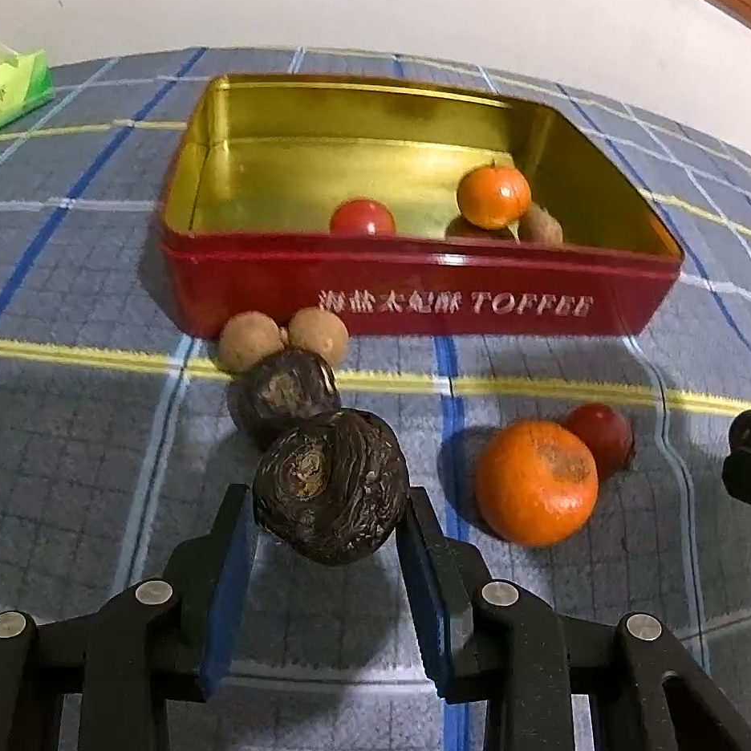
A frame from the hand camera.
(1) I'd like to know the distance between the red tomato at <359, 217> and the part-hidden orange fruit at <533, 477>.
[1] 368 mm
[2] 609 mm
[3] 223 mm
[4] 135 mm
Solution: 4
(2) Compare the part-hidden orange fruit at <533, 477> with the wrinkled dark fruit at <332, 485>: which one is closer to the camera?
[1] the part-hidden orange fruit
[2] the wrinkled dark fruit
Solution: 2
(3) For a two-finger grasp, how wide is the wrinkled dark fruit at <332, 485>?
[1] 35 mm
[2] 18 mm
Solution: 1
